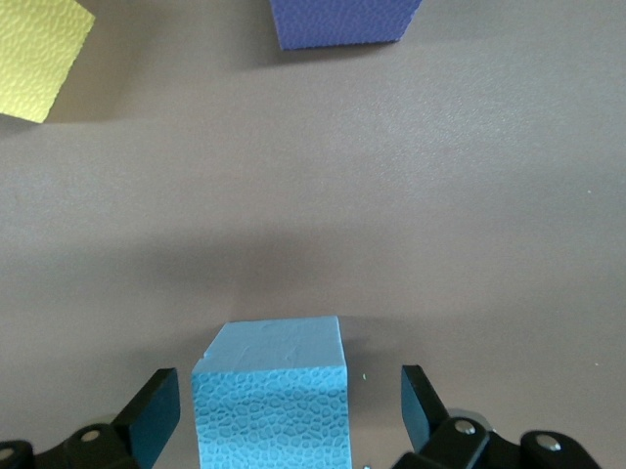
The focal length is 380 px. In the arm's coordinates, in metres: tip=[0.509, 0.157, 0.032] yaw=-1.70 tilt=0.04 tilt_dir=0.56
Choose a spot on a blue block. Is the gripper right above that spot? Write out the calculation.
Blue block: at (271, 396)
Going straight down, the gripper lands at: (290, 373)
Error right in the picture ~ -0.004 m
Error up in the picture ~ 0.003 m
Picture right, in the arm's axes = (cos(yaw), sin(yaw)) = (cos(-1.70), sin(-1.70)) = (-0.129, -0.992)
Picture up, in the arm's axes = (-sin(yaw), cos(yaw)) = (0.992, -0.129)
Move = error right * picture right + error up * picture up = -0.004 * (-0.129, -0.992) + 0.003 * (0.992, -0.129) = (0.003, 0.004) m
Target = tip + move = (0.509, 0.157) + (0.003, 0.004) = (0.512, 0.161) m
Distance to move = sqrt(0.003**2 + 0.004**2) = 0.005 m
Lined up (within 0.02 m)? 0.005 < 0.02, so yes
